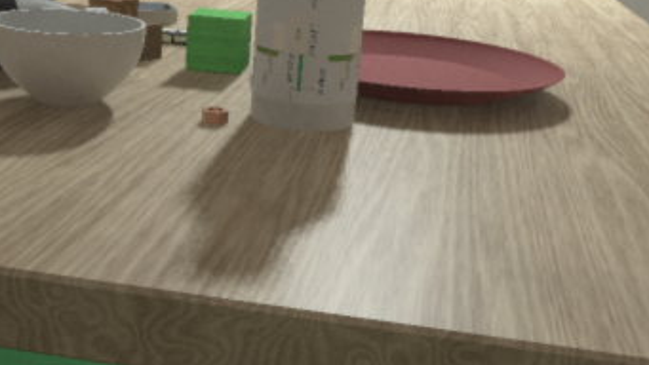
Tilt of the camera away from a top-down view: 72 deg
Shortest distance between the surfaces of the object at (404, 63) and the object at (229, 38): 8 millimetres
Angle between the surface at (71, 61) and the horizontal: 75 deg
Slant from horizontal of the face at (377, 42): 26 deg
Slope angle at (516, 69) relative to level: 24 deg
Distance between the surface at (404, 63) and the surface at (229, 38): 141 millimetres
